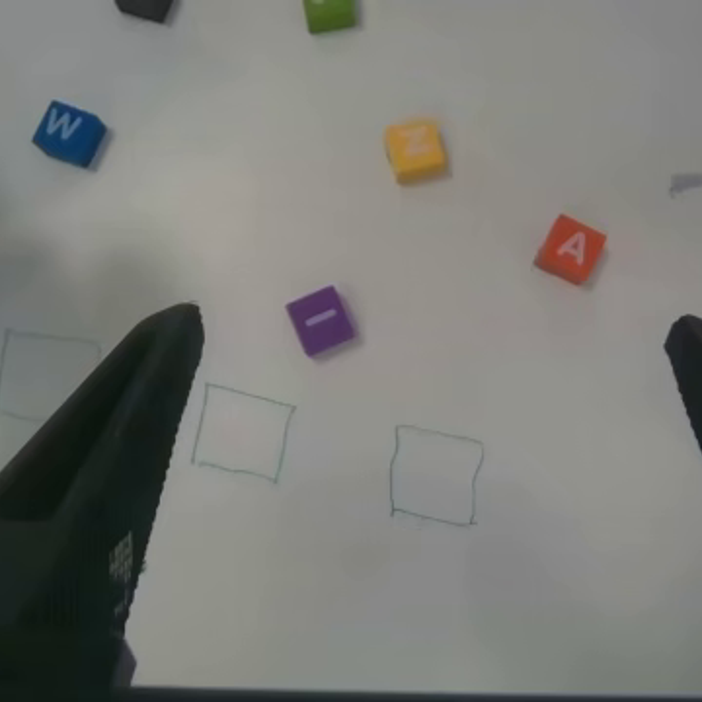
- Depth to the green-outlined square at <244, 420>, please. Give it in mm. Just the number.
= 360
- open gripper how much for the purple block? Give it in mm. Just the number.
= 30
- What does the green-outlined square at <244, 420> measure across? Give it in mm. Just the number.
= 51
